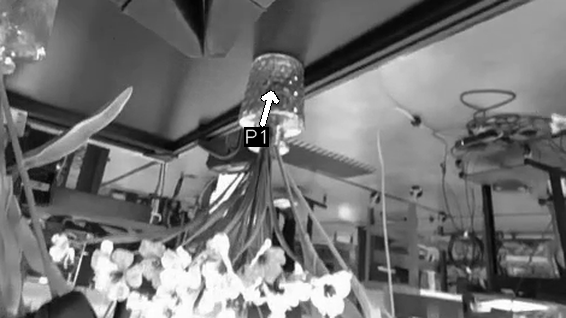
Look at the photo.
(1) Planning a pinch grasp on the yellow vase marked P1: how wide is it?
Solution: 67 millimeters
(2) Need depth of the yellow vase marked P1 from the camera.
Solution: 412 millimeters
